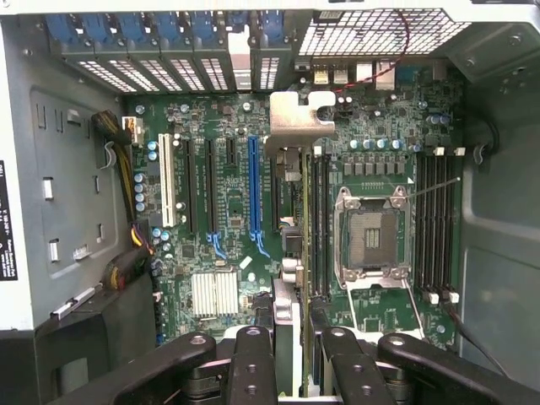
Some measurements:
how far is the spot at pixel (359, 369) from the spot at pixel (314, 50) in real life Looks like 25 cm.
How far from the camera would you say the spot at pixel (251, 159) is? Approximately 31 cm.
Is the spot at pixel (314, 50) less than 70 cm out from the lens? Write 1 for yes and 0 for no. 1
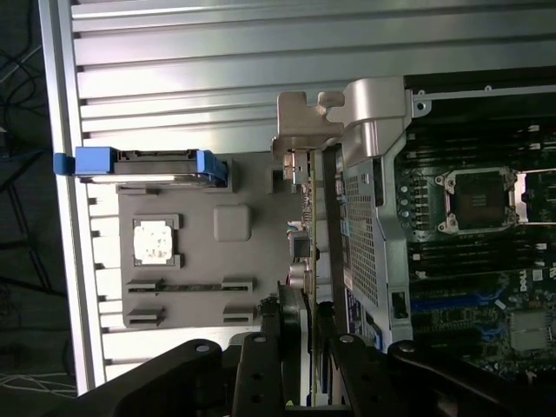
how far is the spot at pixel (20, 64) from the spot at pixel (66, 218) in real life Looks like 120 cm.
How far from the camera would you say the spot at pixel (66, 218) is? Approximately 41 cm.
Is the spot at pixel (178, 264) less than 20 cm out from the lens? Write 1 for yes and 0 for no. 0
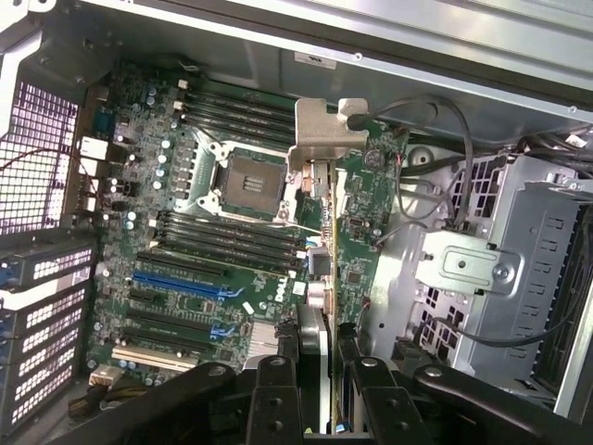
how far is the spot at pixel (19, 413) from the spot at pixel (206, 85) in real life Looks like 33 cm.
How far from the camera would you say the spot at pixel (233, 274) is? Approximately 38 cm.
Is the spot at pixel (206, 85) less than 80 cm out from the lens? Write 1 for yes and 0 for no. 1
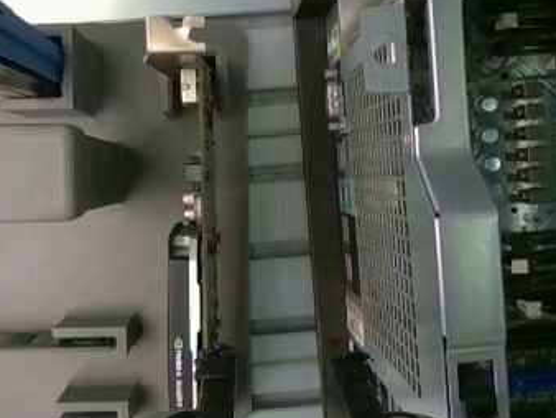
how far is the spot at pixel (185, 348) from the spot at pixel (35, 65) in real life Looks like 13 cm.
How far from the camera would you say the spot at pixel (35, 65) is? Approximately 25 cm.
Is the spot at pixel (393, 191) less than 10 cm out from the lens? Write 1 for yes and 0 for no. 0
